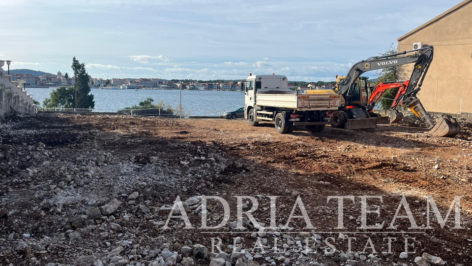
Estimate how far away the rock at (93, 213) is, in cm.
646.5
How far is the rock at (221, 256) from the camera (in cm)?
522.3
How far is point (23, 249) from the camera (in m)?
5.184
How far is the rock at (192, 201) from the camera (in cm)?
747.1
